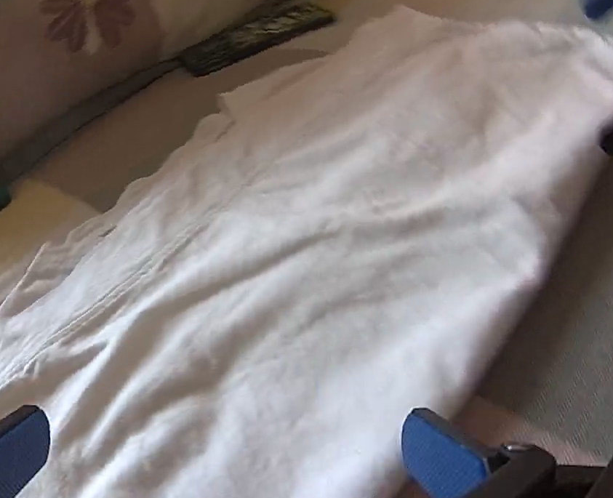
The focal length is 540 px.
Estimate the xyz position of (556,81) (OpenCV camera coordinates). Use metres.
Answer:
(0.162, -0.107, 0.309)

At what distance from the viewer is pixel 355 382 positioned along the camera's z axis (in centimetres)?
19.5

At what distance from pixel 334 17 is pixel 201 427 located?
0.460 m

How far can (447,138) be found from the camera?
0.287 metres

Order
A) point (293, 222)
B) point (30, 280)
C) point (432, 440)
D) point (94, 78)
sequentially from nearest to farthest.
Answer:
point (432, 440), point (293, 222), point (30, 280), point (94, 78)

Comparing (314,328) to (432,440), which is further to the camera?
(314,328)

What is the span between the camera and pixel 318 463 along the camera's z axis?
174 mm

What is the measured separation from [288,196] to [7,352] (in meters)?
0.181

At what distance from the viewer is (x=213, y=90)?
46.5 centimetres

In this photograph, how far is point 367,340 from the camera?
0.682 feet

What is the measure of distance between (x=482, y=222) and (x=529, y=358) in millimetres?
74

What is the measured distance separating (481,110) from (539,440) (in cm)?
20.3

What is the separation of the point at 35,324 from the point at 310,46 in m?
0.348

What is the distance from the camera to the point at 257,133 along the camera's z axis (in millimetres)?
360

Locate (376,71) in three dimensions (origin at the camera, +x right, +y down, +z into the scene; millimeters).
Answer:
(52, -126, 373)

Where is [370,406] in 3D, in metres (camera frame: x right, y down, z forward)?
(0.024, 0.055, 0.186)

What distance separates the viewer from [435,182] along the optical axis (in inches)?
10.41

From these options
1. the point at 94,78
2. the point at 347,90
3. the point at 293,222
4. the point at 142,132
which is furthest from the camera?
the point at 94,78

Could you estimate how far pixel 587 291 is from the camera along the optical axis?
19.3 cm

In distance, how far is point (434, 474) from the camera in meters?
0.121

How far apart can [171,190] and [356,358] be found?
0.627 feet

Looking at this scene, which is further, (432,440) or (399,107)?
(399,107)
